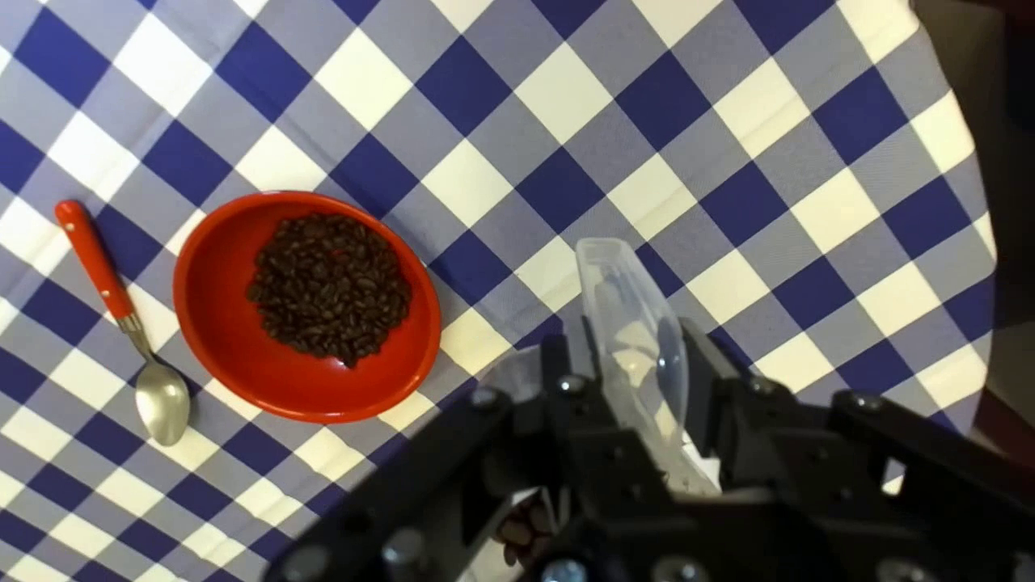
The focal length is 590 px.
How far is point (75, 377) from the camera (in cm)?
46.7
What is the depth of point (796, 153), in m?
0.377
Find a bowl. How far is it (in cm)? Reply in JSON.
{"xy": [300, 386], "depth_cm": 41.6}
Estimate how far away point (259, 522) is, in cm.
53.9
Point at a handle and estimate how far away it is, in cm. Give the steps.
Location: (73, 219)
Opposite edges: (63, 201), (127, 316)
Size in pixels = sqrt((127 - 63)**2 + (316 - 201)**2) = 132 px
Physical size ~ 8.8 cm
Depth = focal length * physical size / size in pixels = 590 * 8.8 / 132 = 39.3 cm
